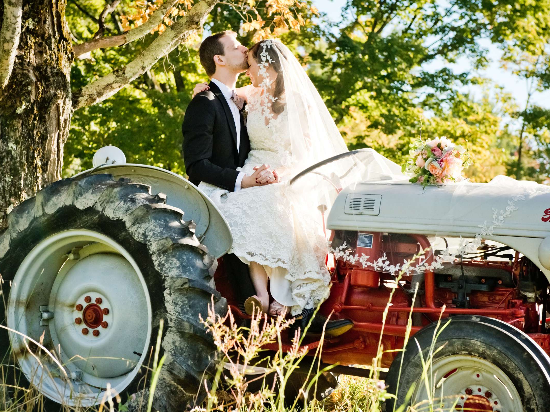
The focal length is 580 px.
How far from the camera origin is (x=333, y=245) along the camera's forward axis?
3081 mm

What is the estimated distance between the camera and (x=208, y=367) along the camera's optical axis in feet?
8.54

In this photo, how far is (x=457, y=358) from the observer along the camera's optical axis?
253 centimetres

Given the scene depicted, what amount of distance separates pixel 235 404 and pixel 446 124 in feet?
32.6

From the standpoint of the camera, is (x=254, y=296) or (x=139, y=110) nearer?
(x=254, y=296)

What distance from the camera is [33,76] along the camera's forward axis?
14.6 feet

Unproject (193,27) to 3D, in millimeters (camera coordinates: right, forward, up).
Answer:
(-779, 5528, 1701)

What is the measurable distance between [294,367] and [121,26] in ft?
33.1

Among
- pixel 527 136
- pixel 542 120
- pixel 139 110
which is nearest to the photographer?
pixel 139 110

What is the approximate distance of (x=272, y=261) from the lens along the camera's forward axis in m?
3.08

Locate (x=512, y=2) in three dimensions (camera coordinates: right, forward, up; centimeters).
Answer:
(469, 1157, 404)

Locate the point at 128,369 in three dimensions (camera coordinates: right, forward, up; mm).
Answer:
(-724, 2862, -808)

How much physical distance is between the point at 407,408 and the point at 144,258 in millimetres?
1383

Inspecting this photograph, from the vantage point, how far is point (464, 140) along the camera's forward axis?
480 inches

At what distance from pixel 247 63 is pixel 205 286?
1826mm

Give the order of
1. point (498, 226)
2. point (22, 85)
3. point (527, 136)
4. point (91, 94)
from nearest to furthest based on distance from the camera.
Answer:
point (498, 226) < point (22, 85) < point (91, 94) < point (527, 136)

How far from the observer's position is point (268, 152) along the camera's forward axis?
3.60 meters

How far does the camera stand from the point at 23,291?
305 cm

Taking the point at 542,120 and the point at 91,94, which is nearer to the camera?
the point at 91,94

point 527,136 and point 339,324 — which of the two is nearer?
point 339,324

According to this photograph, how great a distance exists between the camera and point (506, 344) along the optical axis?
7.93 ft

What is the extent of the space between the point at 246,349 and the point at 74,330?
136 cm

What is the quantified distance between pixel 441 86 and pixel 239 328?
404 inches
